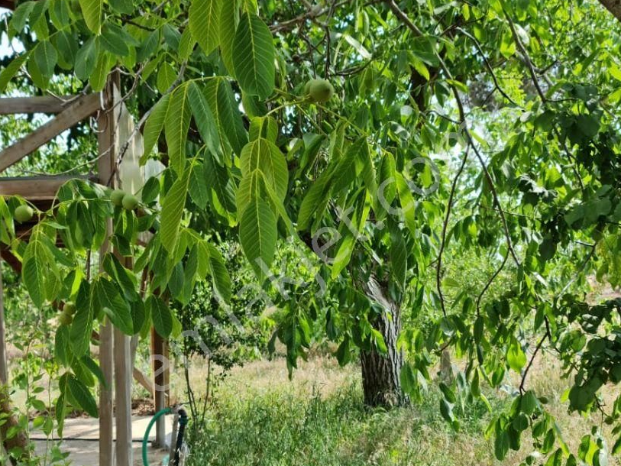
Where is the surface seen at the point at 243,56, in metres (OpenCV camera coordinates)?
(-0.09, -0.23, 1.28)

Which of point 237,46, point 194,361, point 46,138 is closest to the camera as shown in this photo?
point 237,46

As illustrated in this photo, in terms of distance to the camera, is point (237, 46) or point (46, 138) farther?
point (46, 138)

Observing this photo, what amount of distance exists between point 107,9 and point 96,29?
1.98 ft

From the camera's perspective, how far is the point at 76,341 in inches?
72.2

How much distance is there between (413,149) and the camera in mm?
3105

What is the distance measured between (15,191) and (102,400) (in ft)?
5.60

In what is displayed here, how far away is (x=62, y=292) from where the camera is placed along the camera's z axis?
217 centimetres

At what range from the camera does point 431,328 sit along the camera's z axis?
11.1ft

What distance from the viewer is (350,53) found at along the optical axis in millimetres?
4230

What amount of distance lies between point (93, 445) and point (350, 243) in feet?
28.2

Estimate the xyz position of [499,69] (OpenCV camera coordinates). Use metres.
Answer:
(0.87, -0.74, 4.46)

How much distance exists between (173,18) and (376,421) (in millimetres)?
8539

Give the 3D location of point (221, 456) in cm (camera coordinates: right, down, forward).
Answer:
(-78, 196, 843)

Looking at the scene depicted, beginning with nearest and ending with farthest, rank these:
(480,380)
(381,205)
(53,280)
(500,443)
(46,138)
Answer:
(53,280) < (381,205) < (500,443) < (480,380) < (46,138)

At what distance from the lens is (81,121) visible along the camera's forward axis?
6.97 meters

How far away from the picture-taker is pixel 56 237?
225cm

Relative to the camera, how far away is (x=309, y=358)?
17335 mm

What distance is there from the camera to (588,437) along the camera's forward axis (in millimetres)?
3436

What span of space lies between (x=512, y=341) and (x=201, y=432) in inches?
248

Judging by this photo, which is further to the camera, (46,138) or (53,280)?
(46,138)

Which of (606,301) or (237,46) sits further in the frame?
(606,301)

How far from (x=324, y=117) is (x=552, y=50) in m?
3.33
